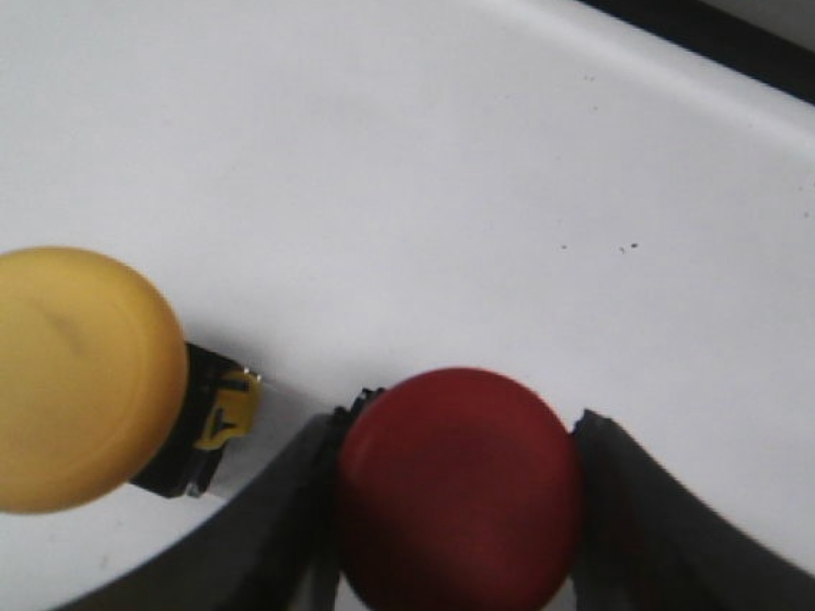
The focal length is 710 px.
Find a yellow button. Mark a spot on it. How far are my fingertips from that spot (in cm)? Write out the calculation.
Where the fingertips would meet: at (458, 507), depth ≈ 11.6 cm
Yellow button: at (94, 367), depth ≈ 10.0 cm
Ahead = object depth - fingertip depth = 10.0 - 11.6 = -1.6 cm
Right of the fingertips ≈ -5.1 cm
Down from the fingertips ≈ -2.4 cm
Straight-line distance = √(ahead² + right² + down²) = √((-1.6)² + (-5.1)² + (-2.4)²) = 5.9 cm
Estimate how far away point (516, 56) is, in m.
0.209
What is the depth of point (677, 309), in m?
0.198
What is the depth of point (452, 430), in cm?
10.6
